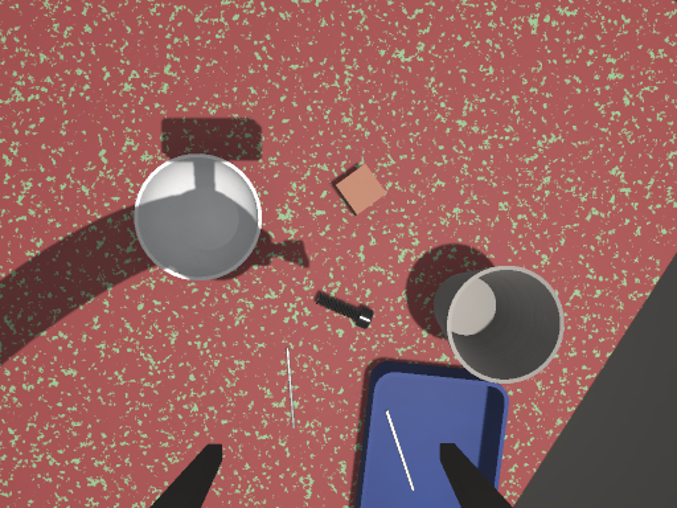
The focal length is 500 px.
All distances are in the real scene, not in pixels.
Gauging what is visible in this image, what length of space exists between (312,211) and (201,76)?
0.505 ft

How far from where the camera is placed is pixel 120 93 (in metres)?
0.442

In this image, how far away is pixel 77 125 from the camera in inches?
17.39

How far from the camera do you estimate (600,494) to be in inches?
47.40

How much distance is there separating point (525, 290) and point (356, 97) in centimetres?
22.1

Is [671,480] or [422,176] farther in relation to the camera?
[671,480]

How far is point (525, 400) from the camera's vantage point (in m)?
0.466

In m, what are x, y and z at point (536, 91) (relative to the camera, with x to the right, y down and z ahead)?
(0.179, -0.147, 0.455)

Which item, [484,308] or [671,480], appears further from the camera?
[671,480]

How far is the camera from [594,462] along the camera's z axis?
1200mm

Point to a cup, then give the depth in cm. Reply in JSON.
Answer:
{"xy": [500, 322], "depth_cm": 44.3}

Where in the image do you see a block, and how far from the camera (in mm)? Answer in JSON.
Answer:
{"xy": [360, 189], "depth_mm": 422}

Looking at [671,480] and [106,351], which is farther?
[671,480]

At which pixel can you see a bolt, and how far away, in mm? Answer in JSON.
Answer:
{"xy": [347, 310], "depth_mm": 441}

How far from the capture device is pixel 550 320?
14.69 inches

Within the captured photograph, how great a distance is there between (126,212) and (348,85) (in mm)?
228

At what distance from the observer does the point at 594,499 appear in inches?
47.39

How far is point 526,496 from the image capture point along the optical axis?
1198 millimetres

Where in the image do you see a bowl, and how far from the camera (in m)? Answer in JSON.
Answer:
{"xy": [197, 217], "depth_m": 0.445}

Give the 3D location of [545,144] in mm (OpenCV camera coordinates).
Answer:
(188, -99, 457)

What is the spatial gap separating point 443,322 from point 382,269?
0.094 meters

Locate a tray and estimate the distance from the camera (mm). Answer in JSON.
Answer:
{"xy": [422, 431], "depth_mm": 460}
